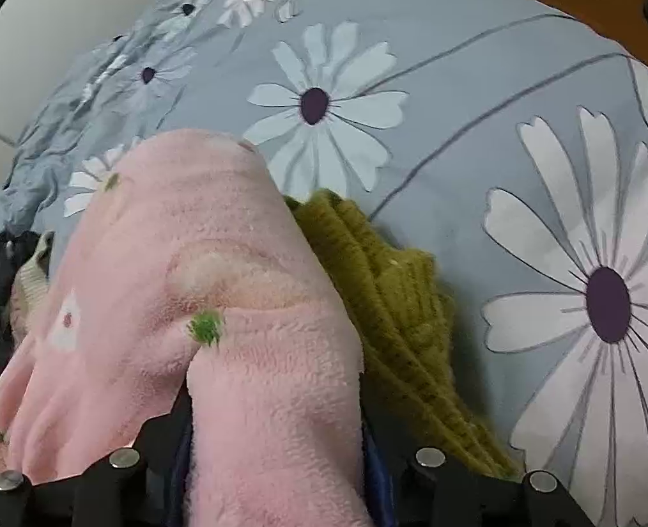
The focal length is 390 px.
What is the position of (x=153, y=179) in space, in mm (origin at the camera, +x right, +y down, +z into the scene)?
(-67, -34, 143)

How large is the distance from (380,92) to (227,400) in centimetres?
23.8

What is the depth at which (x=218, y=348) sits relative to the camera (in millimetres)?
94

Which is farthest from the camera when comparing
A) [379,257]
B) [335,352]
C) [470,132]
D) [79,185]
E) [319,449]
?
[79,185]

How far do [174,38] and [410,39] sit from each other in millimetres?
519

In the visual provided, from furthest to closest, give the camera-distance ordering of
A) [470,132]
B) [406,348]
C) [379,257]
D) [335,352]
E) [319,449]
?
[470,132] → [379,257] → [406,348] → [335,352] → [319,449]

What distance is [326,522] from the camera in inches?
2.52

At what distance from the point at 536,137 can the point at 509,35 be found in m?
0.09

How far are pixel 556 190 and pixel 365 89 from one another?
15.7cm

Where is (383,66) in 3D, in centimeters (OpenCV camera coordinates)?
(4.7, -14.6, 26.5)

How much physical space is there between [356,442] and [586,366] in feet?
0.41

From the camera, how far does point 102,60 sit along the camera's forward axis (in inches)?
29.47

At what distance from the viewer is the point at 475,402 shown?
164 millimetres

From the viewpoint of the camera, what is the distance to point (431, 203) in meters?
0.21

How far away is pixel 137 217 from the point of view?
0.13 m

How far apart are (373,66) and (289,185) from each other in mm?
114

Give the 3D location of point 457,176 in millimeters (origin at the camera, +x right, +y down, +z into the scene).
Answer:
(73, -47, 201)

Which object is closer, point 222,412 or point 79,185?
point 222,412

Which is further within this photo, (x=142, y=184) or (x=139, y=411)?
(x=142, y=184)

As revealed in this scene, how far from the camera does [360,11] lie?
1.003 ft

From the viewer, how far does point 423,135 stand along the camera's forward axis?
22.2cm

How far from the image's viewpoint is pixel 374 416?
0.301ft
